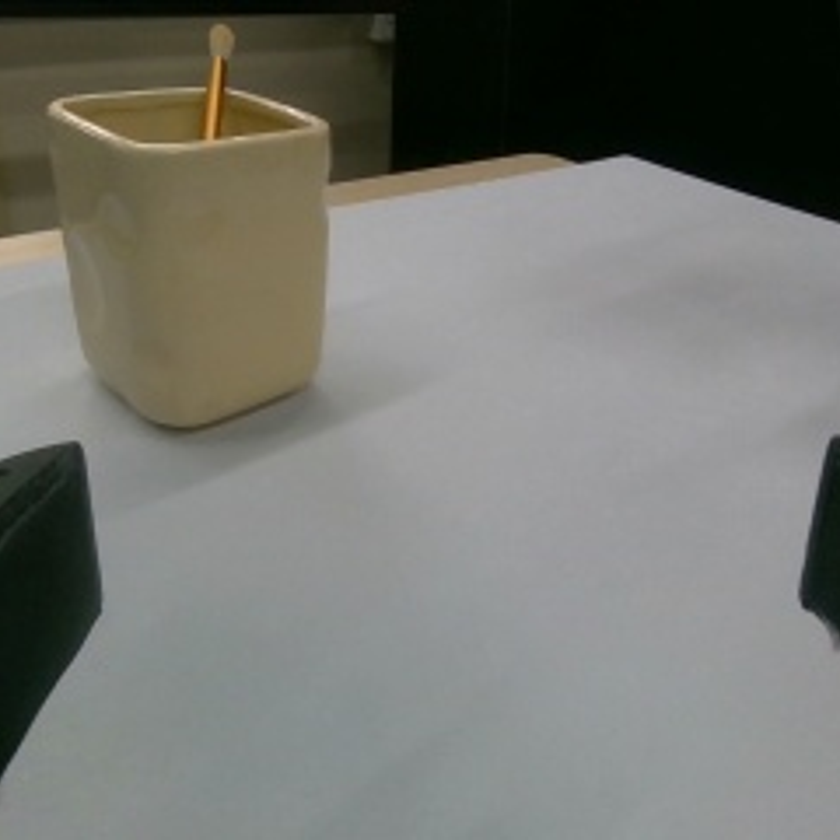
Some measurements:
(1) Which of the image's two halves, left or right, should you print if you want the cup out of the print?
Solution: right
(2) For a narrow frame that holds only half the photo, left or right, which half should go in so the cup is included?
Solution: left
